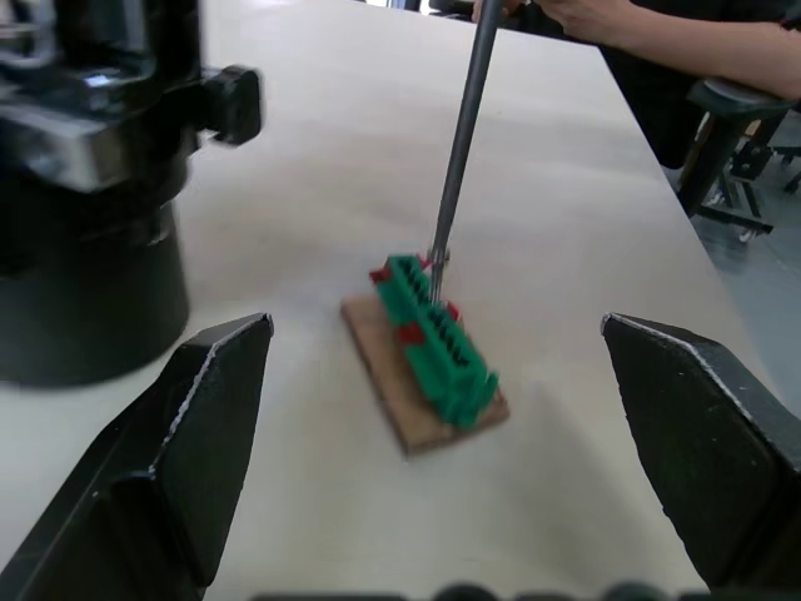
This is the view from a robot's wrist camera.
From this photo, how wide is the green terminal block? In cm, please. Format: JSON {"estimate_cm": 1.4}
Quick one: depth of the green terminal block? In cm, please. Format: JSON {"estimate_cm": 10.3}
